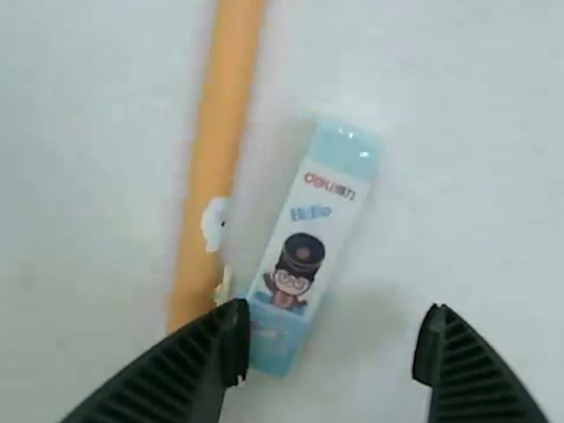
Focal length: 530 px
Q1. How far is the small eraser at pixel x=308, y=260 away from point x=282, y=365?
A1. 1.3 inches

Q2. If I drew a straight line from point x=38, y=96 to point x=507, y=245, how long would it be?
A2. 5.1 inches

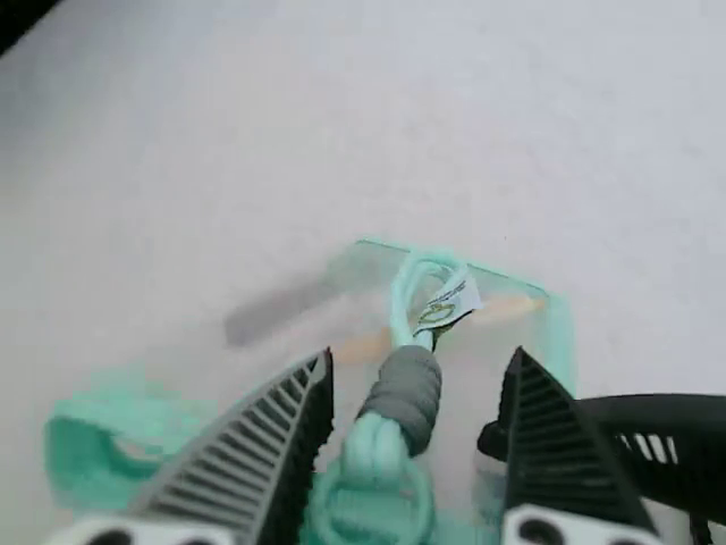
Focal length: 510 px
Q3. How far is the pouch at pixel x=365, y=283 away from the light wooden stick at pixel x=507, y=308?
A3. 3.5 inches

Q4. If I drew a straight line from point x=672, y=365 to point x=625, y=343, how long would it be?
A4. 1.0 inches

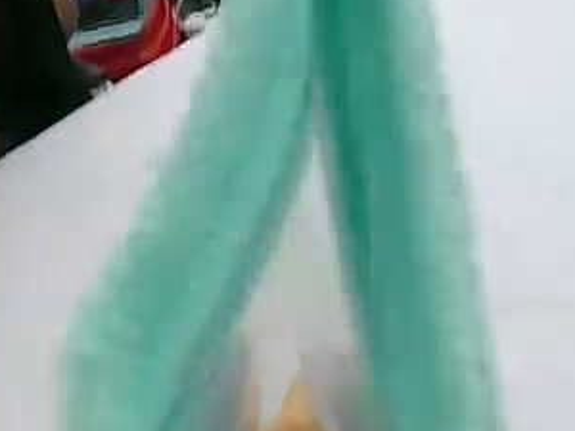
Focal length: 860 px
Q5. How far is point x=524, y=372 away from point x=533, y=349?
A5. 0.4 inches

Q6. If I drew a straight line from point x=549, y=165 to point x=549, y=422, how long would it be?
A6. 5.1 inches

